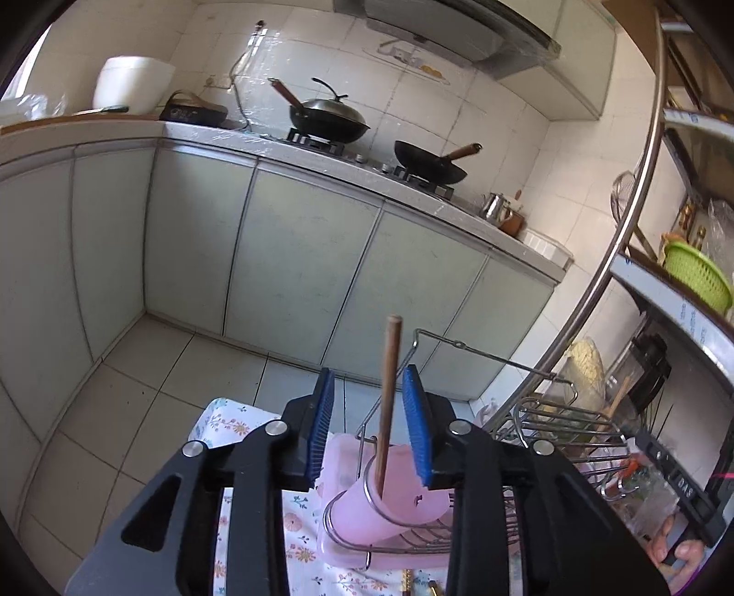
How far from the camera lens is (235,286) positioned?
883mm

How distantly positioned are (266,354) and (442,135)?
1.277 m

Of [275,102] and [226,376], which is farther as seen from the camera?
[275,102]

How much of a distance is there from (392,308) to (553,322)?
661 mm

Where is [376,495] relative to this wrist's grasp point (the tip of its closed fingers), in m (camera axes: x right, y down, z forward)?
(0.006, 0.084, 0.015)

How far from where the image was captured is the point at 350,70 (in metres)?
0.990

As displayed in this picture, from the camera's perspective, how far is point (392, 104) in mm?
1093

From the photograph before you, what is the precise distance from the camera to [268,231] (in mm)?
803

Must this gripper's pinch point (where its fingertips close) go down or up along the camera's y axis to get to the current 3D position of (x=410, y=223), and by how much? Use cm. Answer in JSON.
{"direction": "up", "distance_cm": 27.5}

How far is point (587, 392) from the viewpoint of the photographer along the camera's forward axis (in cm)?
43.4

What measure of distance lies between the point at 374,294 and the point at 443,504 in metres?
0.801

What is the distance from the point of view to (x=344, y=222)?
81.1 centimetres

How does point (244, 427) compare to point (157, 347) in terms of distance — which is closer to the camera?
point (244, 427)

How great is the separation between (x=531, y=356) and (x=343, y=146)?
45.73 inches

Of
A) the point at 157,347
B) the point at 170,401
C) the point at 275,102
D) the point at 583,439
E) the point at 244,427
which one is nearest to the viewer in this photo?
the point at 244,427

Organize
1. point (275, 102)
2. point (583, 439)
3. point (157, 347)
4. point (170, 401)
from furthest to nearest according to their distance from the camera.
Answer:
1. point (275, 102)
2. point (157, 347)
3. point (170, 401)
4. point (583, 439)

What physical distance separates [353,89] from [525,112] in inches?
36.52

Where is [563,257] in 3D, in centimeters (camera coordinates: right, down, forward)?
(76.0, -17.6, 90.2)

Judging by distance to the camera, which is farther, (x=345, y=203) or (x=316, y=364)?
(x=316, y=364)

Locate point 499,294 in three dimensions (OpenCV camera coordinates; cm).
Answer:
(49.0, -3.3, 97.1)

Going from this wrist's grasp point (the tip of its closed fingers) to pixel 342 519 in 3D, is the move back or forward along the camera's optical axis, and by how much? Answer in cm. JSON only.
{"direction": "forward", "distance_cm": 5.1}

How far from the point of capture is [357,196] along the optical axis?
2.550 feet

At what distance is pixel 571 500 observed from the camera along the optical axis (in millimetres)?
44

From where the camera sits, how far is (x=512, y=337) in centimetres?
108.1

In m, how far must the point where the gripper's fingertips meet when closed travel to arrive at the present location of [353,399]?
1.012

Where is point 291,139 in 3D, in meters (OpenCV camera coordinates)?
(-0.274, -0.585, 0.867)

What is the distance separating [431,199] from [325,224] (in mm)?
323
